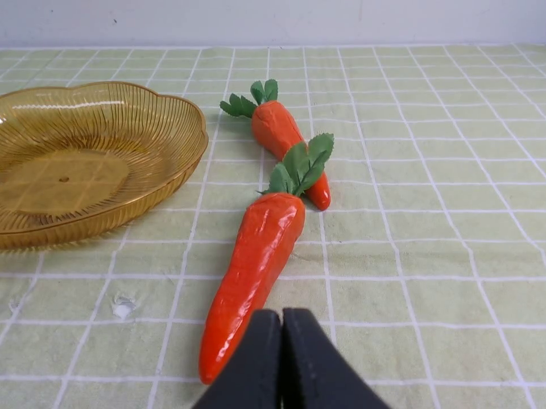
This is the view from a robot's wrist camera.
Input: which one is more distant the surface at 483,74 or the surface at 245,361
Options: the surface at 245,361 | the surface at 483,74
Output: the surface at 483,74
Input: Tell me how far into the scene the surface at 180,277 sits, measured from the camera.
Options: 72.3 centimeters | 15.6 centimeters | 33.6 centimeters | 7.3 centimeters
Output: 33.6 centimeters
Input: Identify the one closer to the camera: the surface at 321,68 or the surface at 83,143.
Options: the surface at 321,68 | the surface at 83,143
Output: the surface at 83,143
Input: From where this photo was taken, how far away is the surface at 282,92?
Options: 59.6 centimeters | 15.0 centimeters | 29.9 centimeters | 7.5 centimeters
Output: 59.6 centimeters
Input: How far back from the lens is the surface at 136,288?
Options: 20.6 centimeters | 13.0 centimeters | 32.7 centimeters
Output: 32.7 centimeters
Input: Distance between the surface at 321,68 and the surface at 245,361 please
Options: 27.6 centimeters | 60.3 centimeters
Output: 60.3 centimeters
